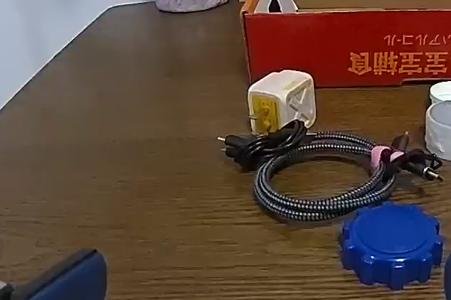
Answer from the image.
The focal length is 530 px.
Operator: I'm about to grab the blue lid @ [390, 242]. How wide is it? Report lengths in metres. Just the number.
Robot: 0.053
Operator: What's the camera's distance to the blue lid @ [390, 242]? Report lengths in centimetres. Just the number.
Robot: 25.8
